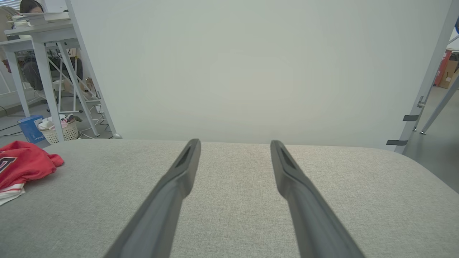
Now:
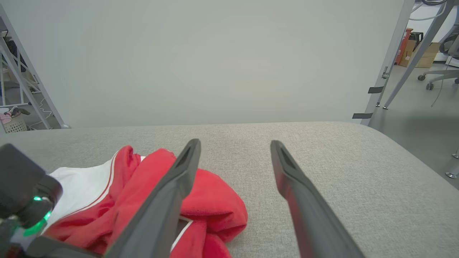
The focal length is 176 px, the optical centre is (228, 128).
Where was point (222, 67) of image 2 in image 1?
[259, 91]
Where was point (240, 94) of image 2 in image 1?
[274, 115]
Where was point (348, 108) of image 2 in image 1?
[381, 135]
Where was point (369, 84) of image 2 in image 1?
[403, 111]
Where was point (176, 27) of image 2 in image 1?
[221, 57]
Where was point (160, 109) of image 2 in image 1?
[200, 125]
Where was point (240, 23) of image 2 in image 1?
[279, 55]
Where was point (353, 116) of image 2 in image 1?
[387, 143]
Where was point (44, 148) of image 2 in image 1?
[113, 155]
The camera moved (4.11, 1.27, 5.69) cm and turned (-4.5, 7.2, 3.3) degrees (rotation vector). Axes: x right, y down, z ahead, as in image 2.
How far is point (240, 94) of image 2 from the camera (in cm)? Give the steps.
Match in image 1: (274, 115)
Lens distortion: small
Without the rotation = (274, 115) rotated by (4.5, -7.2, -3.3) degrees = (250, 99)
Shift in x = 250 - 240 = 10 px
Pixels from centre = 250 - 228 = 22 px
Depth = (focal length · move right - pixels from centre · move ahead) / shift = (176 · 4.11 - 22 · 5.69) / 10 = (723.36 - 125.18) / 10 = 598.18 / 10 = 59.8 cm
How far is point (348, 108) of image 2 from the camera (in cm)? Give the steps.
Match in image 1: (381, 135)
Lens distortion: small
Without the rotation = (381, 135) rotated by (4.5, -7.2, -3.3) degrees = (346, 114)
Shift in y = 114 - 108 = 6 px, too small to triangulate
Depth by eye ≈ 59.4 cm
